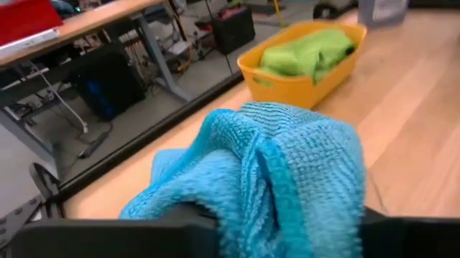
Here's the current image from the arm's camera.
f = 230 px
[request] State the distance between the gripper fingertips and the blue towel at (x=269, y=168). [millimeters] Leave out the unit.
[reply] 41
